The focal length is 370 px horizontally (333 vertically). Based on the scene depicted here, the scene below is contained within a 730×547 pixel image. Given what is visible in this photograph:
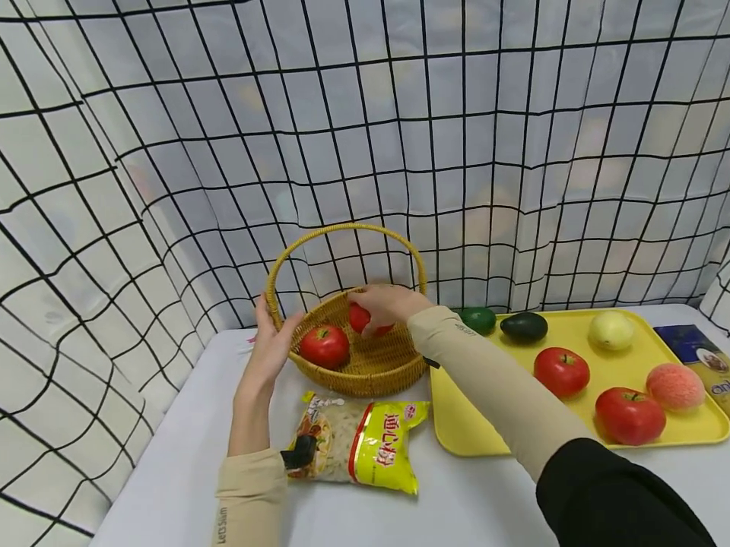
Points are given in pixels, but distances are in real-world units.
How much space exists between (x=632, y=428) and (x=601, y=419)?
0.123 ft

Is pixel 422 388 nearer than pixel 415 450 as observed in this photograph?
No

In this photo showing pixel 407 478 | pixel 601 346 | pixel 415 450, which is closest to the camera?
pixel 407 478

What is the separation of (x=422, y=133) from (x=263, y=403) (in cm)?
47.3

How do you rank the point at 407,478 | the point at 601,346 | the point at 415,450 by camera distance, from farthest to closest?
the point at 601,346
the point at 415,450
the point at 407,478

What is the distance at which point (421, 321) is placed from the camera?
1.489 feet

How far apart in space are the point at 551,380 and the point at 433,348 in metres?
0.240

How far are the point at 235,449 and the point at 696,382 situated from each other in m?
0.621

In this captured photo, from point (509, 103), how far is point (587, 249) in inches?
13.54

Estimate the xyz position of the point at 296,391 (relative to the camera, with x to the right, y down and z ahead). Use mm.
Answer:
(-114, 223, 649)

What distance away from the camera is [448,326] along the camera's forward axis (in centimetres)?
43.1

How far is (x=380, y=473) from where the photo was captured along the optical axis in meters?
0.477

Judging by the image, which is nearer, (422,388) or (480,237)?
(422,388)

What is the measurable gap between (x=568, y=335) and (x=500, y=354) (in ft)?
1.168

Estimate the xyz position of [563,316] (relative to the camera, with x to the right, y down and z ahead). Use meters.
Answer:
(0.371, 0.091, 0.652)

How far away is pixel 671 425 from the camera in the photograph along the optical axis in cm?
47.4

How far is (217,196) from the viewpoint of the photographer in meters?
0.662

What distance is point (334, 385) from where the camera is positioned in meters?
0.595

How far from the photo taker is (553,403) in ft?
1.023

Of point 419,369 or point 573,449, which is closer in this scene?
point 573,449

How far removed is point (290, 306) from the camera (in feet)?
2.642

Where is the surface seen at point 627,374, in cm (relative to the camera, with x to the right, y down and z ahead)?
(42.9, 18.5, 55.9)

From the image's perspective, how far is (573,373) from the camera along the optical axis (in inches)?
20.75
